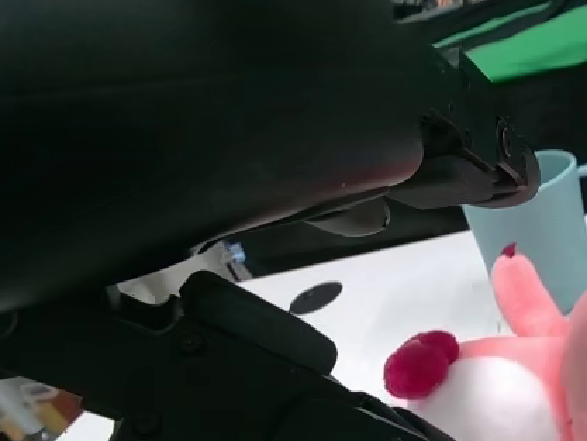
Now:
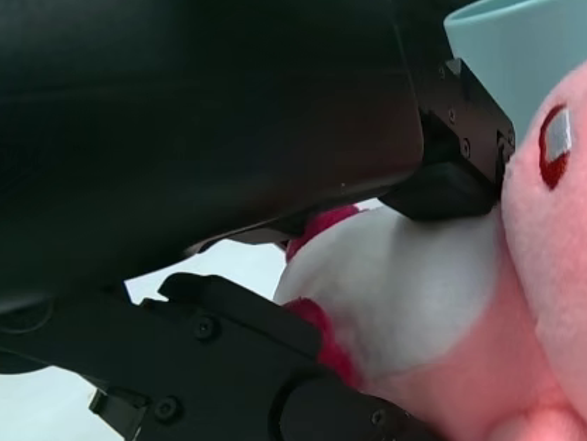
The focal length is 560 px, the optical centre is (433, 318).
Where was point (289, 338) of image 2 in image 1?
on the gripper
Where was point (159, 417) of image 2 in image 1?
on the gripper
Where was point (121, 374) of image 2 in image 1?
on the gripper
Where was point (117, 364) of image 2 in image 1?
on the gripper
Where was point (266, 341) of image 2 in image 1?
on the gripper
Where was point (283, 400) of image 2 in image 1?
on the gripper
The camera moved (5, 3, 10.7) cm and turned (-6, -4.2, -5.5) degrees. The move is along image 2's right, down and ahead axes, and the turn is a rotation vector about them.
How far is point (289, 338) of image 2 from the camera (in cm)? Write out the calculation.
Match in image 1: it moves with the camera, so can't triangulate
Estimated depth ≈ 10.2 cm
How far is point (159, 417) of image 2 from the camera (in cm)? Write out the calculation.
Match in image 1: it moves with the camera, so can't triangulate
Estimated depth ≈ 8.2 cm
